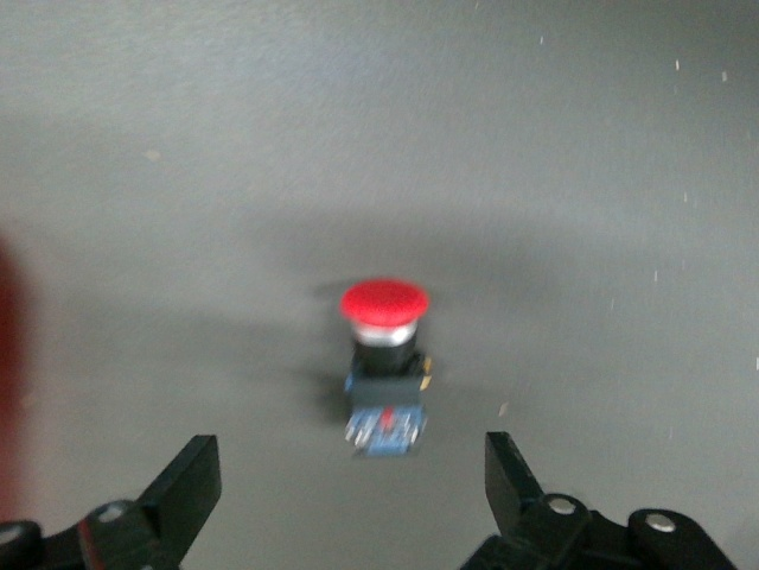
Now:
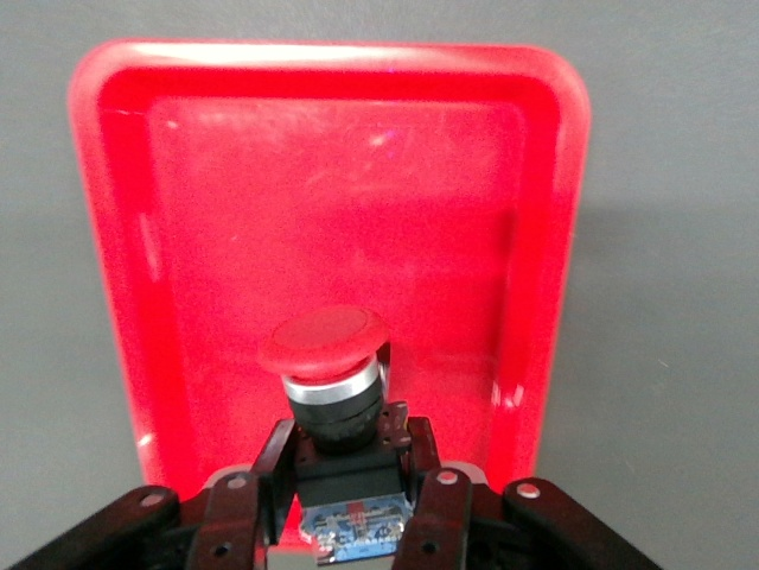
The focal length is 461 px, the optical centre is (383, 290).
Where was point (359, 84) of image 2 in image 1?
out of view
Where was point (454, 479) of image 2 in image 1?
on the gripper
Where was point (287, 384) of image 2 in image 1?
moved
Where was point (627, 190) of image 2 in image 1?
[90, 362]
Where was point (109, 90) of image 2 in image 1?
out of view
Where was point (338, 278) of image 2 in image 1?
out of view
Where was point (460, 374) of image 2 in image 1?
out of view
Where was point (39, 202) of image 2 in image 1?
out of view
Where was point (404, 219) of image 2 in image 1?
out of view
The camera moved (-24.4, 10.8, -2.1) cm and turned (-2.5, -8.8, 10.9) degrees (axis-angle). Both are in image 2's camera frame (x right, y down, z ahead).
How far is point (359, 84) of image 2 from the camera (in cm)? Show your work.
Same point in image 1: out of view, so can't triangulate
Estimated depth ≈ 24.1 cm
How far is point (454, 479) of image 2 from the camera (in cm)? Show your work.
Same point in image 1: it moves with the camera, so can't triangulate
Estimated depth ≈ 11.7 cm
